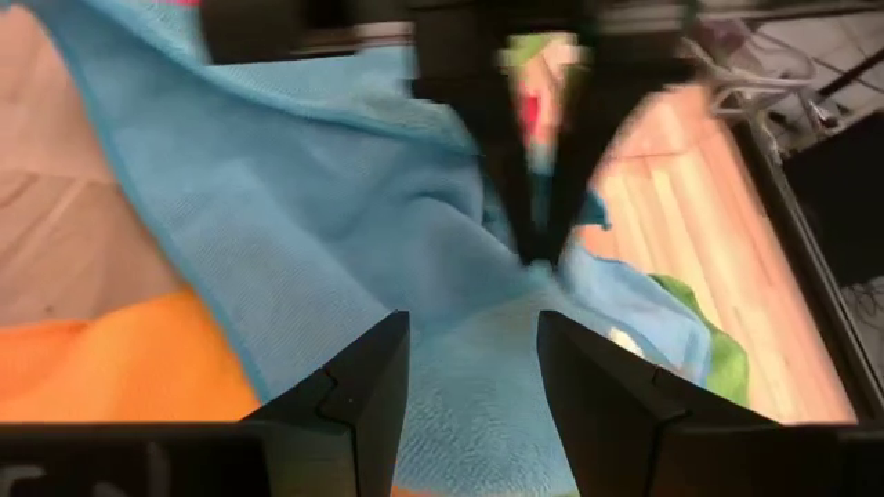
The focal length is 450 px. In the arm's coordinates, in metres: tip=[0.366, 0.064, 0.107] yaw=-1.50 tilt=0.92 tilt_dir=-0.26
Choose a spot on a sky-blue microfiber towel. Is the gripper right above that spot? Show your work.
Sky-blue microfiber towel: at (299, 174)
Where the gripper would land: (358, 405)
Error right in the picture ≈ -0.047 m
Error up in the picture ≈ 0.094 m
Picture right, in the arm's axes = (cos(yaw), sin(yaw)) = (cos(-1.50), sin(-1.50)) = (0.071, -0.997)
Picture up, in the arm's axes = (-sin(yaw), cos(yaw)) = (0.997, 0.071)
Move = error right * picture right + error up * picture up = -0.047 * (0.071, -0.997) + 0.094 * (0.997, 0.071) = (0.090, 0.054) m
Target = tip + move = (0.366, 0.064) + (0.090, 0.054) = (0.456, 0.118) m
Length of the move = sqrt(0.090^2 + 0.054^2) = 0.105 m
Lined up (within 0.02 m)? 0.105 >= 0.02, so no
